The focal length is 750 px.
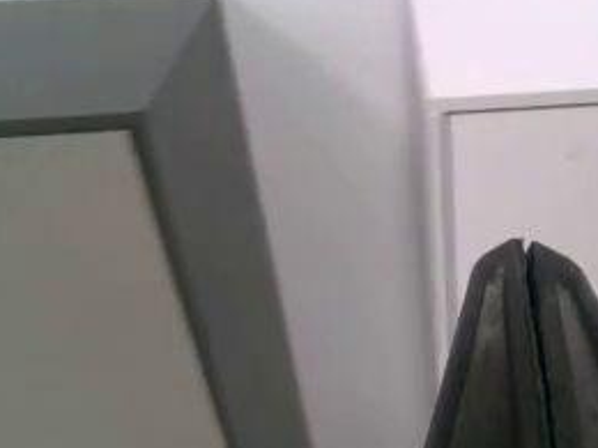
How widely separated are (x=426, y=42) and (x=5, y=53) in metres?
0.26

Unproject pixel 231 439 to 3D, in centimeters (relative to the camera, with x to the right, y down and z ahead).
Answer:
(-4.8, 15.5, 55.2)

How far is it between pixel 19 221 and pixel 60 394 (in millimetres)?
134

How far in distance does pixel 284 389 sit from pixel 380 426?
0.19 meters

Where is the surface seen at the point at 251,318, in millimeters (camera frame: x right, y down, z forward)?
(-38, 79, 642)

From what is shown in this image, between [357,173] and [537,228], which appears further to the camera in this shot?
[357,173]

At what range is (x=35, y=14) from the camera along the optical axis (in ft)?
1.99

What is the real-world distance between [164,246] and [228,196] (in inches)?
5.56

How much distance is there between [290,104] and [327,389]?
0.34 m

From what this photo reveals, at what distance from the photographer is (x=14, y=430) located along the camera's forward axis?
561 millimetres

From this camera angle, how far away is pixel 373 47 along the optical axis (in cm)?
64.4

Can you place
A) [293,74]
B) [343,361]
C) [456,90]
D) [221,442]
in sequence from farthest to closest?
1. [343,361]
2. [293,74]
3. [221,442]
4. [456,90]

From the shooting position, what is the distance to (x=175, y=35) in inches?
20.88

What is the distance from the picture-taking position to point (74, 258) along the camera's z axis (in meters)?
0.47

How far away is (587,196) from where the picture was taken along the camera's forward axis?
424 millimetres

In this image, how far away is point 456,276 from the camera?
463 mm

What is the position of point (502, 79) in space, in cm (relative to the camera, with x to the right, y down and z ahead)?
(11.1, -8.0, 41.3)

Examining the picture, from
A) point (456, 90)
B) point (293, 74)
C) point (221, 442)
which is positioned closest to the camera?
point (456, 90)

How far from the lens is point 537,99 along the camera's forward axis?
395 mm

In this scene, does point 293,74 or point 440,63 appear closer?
point 440,63

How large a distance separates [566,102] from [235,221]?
29.8 centimetres

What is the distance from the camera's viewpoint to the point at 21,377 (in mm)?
532

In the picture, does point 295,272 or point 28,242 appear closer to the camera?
point 28,242
